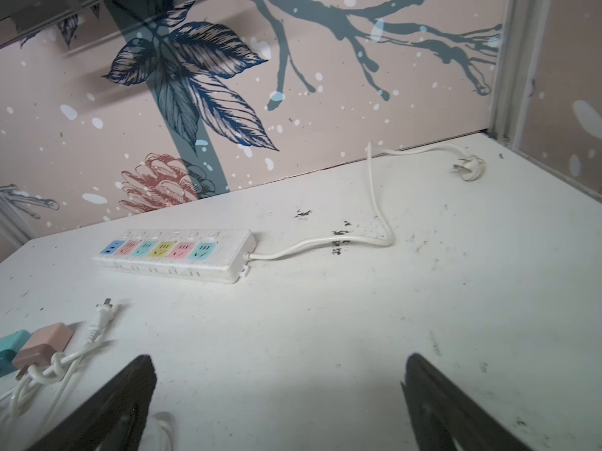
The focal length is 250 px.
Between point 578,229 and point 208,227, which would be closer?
point 578,229

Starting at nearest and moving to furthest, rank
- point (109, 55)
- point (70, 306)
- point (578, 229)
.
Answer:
point (578, 229)
point (70, 306)
point (109, 55)

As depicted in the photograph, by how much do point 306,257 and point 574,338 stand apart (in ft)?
0.796

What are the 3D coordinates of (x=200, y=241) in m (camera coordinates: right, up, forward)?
(-0.156, -0.023, 0.380)

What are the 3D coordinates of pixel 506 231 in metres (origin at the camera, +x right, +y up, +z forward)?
(0.228, -0.006, 0.304)

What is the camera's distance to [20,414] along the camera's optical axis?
0.254 meters

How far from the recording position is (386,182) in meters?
0.440

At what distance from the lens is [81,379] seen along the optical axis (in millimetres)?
267

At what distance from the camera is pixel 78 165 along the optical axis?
1.888 feet

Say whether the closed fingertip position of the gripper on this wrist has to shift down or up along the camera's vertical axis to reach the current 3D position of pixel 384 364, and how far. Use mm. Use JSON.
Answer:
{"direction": "down", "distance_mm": 61}

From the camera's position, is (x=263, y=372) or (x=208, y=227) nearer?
(x=263, y=372)

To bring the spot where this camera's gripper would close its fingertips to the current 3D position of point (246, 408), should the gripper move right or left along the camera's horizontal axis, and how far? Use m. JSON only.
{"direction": "left", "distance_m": 0.038}

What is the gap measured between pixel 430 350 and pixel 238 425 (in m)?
0.171

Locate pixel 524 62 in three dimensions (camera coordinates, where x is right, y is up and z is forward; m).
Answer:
(0.361, 0.249, 0.442)

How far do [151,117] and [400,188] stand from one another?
20.51 inches

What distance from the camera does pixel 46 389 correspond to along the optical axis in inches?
10.61

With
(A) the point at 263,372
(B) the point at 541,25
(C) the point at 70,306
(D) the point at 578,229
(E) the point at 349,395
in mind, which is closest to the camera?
(E) the point at 349,395

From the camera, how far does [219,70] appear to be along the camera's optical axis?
0.478 meters

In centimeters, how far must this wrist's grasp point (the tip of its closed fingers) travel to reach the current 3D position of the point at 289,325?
17.9

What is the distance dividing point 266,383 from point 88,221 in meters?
0.723

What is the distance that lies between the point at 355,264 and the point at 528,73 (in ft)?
1.422

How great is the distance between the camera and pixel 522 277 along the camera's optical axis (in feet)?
0.848

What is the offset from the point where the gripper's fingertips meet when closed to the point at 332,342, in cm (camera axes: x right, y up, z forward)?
(3.8, -5.4, 15.0)

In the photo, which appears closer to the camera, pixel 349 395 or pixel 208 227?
pixel 349 395

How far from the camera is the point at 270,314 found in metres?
0.282

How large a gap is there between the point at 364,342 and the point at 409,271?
0.095 meters

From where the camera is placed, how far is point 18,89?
0.483 m
